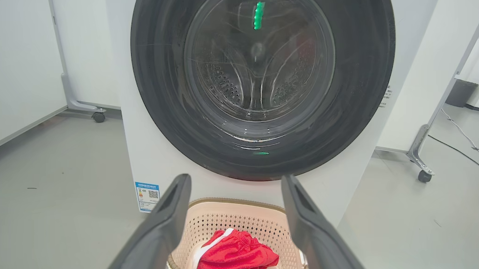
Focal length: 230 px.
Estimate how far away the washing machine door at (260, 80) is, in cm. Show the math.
Actual span ~ 45.0 cm
Edges: (136, 80), (388, 80)
Apparent span = 388 - 136 = 252 px
Distance = focal length * actual span / apparent span = 230 * 45.0 / 252 = 41.1 cm
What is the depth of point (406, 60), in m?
0.402
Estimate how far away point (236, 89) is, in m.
0.474
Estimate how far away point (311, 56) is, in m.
0.413
